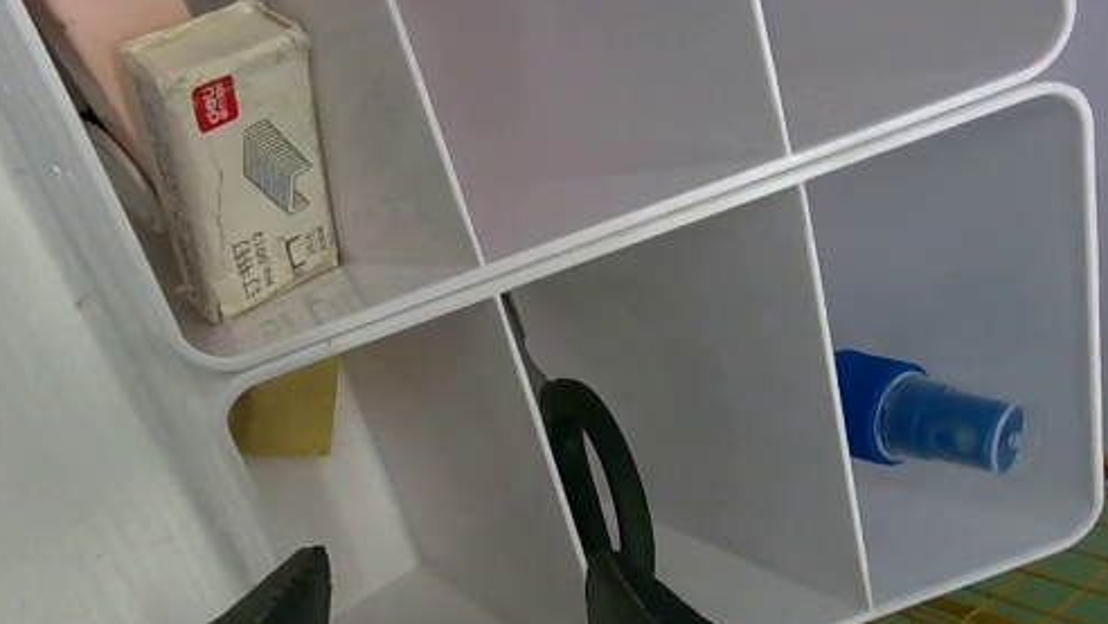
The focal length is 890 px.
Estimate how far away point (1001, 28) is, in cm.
15.2
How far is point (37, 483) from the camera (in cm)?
20.3
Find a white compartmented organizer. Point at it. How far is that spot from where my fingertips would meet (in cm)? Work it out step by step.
Where the fingertips would meet: pixel (456, 573), depth ~ 14.9 cm
White compartmented organizer: pixel (744, 152), depth ~ 15.3 cm
Ahead = object depth - fingertip depth = 15.3 - 14.9 = 0.4 cm
Right of the fingertips ~ 5.0 cm
Down from the fingertips ~ -7.2 cm
Total distance = sqrt(ahead**2 + right**2 + down**2) = sqrt(0.4**2 + 5.0**2 + (-7.2)**2) = 8.8 cm
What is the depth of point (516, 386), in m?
0.16
